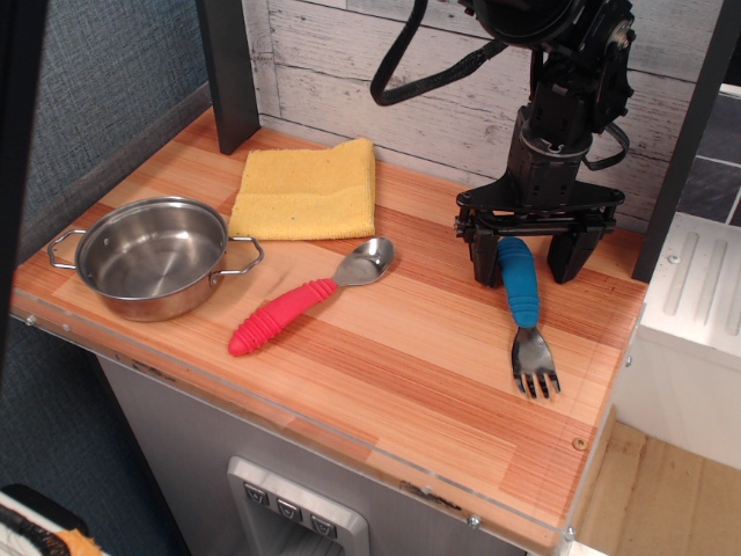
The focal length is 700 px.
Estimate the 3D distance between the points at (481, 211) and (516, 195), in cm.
2.4
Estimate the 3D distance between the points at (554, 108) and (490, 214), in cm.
8.1
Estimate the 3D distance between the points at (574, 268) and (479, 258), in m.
0.07
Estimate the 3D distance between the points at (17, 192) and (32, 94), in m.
0.02
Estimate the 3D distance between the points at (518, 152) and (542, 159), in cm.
3.4
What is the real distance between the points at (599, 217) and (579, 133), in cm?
7.5
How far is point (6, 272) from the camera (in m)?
0.15
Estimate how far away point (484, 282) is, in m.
0.47
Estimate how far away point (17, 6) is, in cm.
12.8
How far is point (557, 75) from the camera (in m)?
0.38
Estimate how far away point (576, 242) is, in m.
0.45
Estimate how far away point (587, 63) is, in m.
0.34
